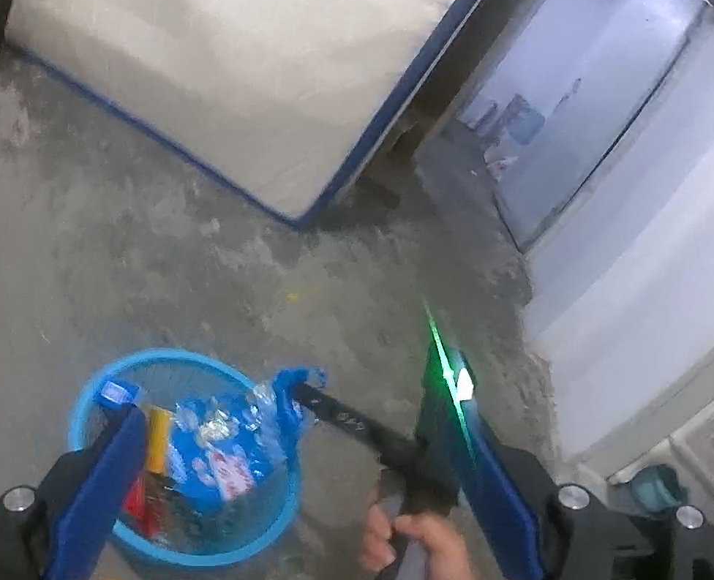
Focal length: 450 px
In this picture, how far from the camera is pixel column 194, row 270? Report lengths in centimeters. It's 92.1 cm away.
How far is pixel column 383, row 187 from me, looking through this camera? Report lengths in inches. The camera is 69.1 in from pixel column 383, row 187.
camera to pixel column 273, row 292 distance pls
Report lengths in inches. Pixel column 273, row 292 sits about 40.3 in away.
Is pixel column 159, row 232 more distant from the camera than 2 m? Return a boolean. False
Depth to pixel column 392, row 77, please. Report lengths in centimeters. It's about 103.3 cm away.
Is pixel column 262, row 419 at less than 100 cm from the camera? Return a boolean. True
